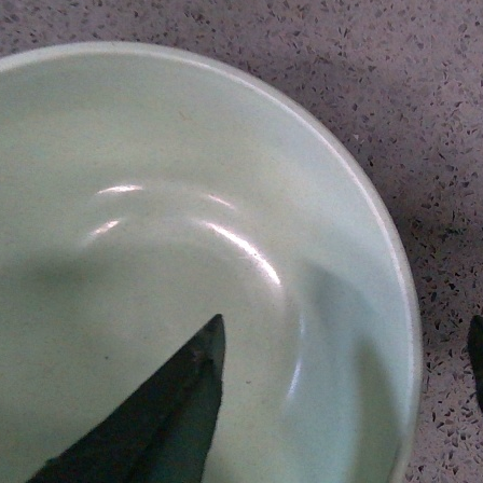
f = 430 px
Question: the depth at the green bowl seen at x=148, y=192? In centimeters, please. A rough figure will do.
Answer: 13

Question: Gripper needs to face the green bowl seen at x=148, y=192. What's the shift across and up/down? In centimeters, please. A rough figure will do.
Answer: left by 6 and up by 1

